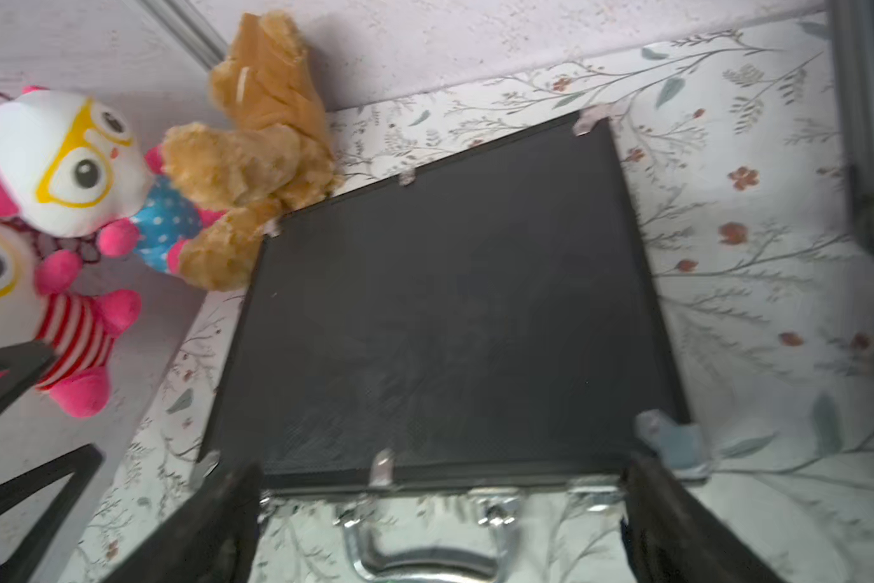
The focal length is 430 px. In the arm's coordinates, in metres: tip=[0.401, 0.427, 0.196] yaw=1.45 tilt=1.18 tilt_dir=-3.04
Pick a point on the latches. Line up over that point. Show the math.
Latches: at (381, 466)
Spot straight below the gripper: (606, 550)
Offset right in the picture ≈ -0.095 m
Offset up in the picture ≈ 0.033 m
Picture right, in the arm's axes = (cos(yaw), sin(yaw)) = (cos(1.45), sin(1.45)) = (0.121, 0.993)
Picture up, in the arm's axes = (-sin(yaw), cos(yaw)) = (-0.993, 0.121)
Move = offset right * picture right + offset up * picture up = -0.095 * (0.121, 0.993) + 0.033 * (-0.993, 0.121) = (-0.044, -0.090) m
Goal = tip + move = (0.401, 0.427) + (-0.044, -0.090) = (0.357, 0.337) m
Length of the move = sqrt((-0.044)^2 + (-0.090)^2) = 0.100 m
Already lined up (within 0.02 m)? 0.100 >= 0.02, so no
